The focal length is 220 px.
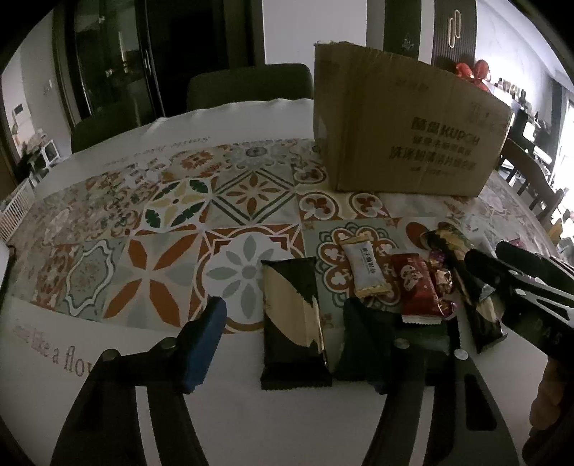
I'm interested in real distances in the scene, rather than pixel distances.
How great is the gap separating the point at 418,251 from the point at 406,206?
6.2 centimetres

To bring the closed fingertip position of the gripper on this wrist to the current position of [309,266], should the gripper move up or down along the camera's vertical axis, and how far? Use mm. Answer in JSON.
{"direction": "up", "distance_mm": 19}

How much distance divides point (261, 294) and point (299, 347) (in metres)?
0.049

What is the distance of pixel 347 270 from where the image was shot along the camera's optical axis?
0.163 metres

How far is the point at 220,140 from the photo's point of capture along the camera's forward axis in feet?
1.089

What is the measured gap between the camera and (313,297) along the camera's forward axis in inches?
5.37

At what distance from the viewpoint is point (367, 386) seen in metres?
0.107

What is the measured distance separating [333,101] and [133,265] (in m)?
0.241

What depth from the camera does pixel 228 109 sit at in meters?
0.470

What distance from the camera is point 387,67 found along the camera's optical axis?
116 mm

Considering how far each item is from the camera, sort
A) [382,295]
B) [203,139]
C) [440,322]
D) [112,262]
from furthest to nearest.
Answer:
1. [203,139]
2. [112,262]
3. [382,295]
4. [440,322]

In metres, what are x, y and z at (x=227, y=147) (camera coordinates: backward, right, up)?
(-0.309, -0.087, 0.148)

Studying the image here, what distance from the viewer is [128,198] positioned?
24.2cm

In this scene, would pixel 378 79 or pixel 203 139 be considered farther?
pixel 203 139

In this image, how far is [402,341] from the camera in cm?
7.1

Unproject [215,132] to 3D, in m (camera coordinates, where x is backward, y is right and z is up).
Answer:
(-0.361, -0.130, 0.209)

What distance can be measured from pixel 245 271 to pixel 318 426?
0.120 meters

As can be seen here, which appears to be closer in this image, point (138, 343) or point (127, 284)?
point (138, 343)

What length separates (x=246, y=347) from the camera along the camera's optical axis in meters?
0.128

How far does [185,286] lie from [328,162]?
0.618 ft

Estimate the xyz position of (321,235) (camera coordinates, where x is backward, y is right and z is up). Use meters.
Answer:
(-0.187, 0.032, 0.007)

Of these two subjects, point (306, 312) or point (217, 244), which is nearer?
point (306, 312)

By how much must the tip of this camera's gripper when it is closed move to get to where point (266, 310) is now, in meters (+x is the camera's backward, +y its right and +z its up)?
(-0.003, -0.011, -0.007)

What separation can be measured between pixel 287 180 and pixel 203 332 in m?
0.197

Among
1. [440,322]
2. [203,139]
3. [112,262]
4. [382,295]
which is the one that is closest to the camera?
[440,322]

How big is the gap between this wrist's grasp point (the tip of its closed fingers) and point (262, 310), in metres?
0.023

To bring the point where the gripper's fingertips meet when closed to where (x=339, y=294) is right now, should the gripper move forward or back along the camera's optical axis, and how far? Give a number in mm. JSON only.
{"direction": "forward", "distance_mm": 20}
